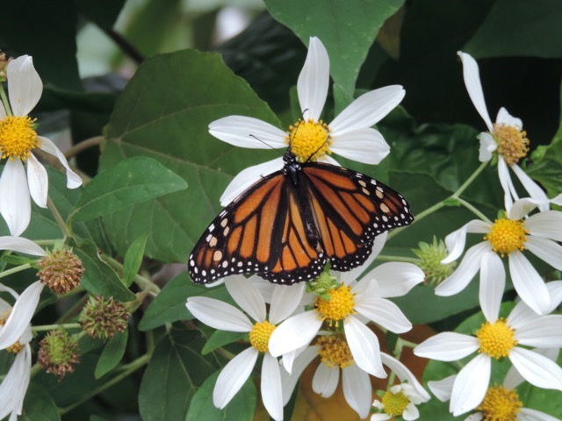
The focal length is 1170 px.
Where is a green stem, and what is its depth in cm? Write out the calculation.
Pixel: (110, 382)
Opposite edges: (61, 414), (149, 356)
Size in the image = √((149 − 61)² + (414 − 356)²) = 105 px
Actual size ≈ 4.4 cm
Depth = focal length × actual size / size in the image = 1170 × 4.4 / 105 = 49.0 cm
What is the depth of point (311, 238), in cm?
42.5
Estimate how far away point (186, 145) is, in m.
0.500
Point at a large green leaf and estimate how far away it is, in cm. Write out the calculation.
Pixel: (178, 146)
Opposite edges: (154, 256), (199, 53)
Size in the image = √((199 − 154)² + (256 − 53)²) = 208 px
Actual size ≈ 8.9 cm
Depth = focal length × actual size / size in the image = 1170 × 8.9 / 208 = 50.1 cm
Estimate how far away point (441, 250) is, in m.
0.449
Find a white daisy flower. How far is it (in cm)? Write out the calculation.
Pixel: (311, 126)
Opposite edges: (216, 137), (402, 96)
Size in the image = √((402 − 216)² + (137 − 96)²) = 190 px
Actual size ≈ 7.4 cm
Depth = focal length × actual size / size in the image = 1170 × 7.4 / 190 = 45.6 cm
